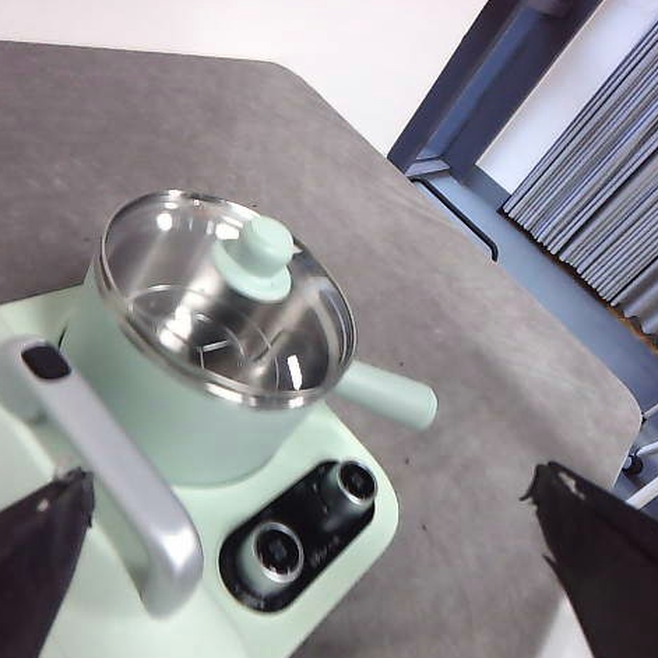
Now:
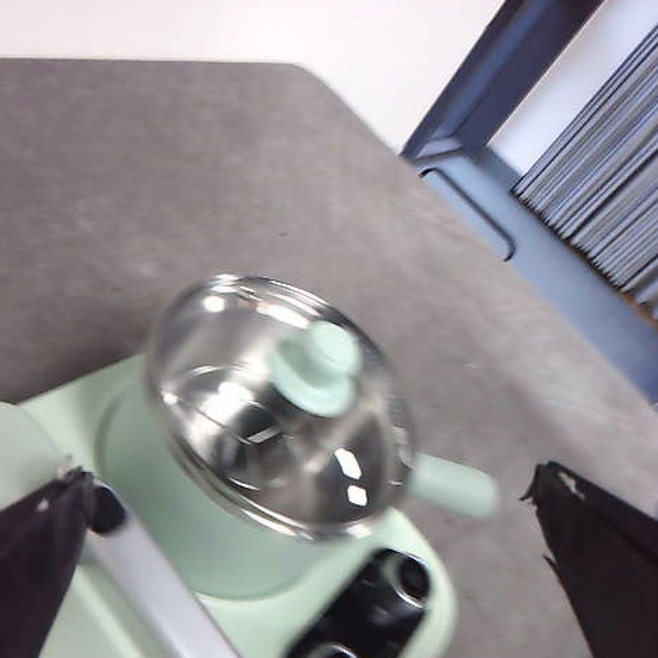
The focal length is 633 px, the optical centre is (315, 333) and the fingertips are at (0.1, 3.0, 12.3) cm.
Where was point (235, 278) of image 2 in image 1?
[183, 193]
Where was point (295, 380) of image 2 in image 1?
[237, 270]
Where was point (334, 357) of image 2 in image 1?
[272, 242]
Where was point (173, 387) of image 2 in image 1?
[131, 297]
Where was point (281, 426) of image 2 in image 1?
[231, 336]
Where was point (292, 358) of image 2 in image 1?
[233, 250]
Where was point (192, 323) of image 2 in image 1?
[146, 238]
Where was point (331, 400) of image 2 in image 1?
[272, 288]
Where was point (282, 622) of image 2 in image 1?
[231, 508]
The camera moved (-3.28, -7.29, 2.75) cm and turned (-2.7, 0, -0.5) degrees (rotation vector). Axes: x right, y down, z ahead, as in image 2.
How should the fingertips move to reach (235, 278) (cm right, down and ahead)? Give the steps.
Match in image 1: (183, 193)
Lens distortion: small
With the camera's turn undone = (183, 193) rotated by (2.7, 0, 0.5) degrees = (183, 160)
Parallax in y = 160 - 278 = -118 px
Pixels from centre = 160 - 333 = -173 px
Depth = (focal length * move down - pixels from centre * move ahead) / parallax = (633 * (-7.29) - (-173) * 2.75) / (-118) = (-4614.57 - (-475.75)) / (-118) = -4138.82 / (-118) = 35.1 cm
Right of the camera = (x - centre x) * depth / focal length = (235 - 315) * 35.1 / 633 = -4.4 cm
Down from the camera = (y - centre y) * depth / focal length = (278 - 333) * 35.1 / 633 = -3.0 cm
Offset = (right, down, depth) - fingertips = (-4.4, -3.0, 35.1) - (0.1, 3.0, 12.3) = (-4.5, -6.0, 22.8) cm
Is that point where the fingertips would close? no
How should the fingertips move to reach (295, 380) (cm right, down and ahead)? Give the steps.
Match in image 1: (237, 270)
Lens distortion: small
With the camera's turn undone = (237, 270) rotated by (2.7, 0, 0.5) degrees = (237, 239)
Parallax in y = 239 - 380 = -141 px
Pixels from centre = 239 - 333 = -94 px
Depth = (focal length * move down - pixels from centre * move ahead) / parallax = (633 * (-7.29) - (-94) * 2.75) / (-141) = (-4614.57 - (-258.5)) / (-141) = -4356.07 / (-141) = 30.9 cm
Right of the camera = (x - centre x) * depth / focal length = (295 - 315) * 30.9 / 633 = -1.0 cm
Down from the camera = (y - centre y) * depth / focal length = (380 - 333) * 30.9 / 633 = 2.3 cm
Offset = (right, down, depth) - fingertips = (-1.0, 2.3, 30.9) - (0.1, 3.0, 12.3) = (-1.1, -0.7, 18.6) cm
Is that point where the fingertips would close? no
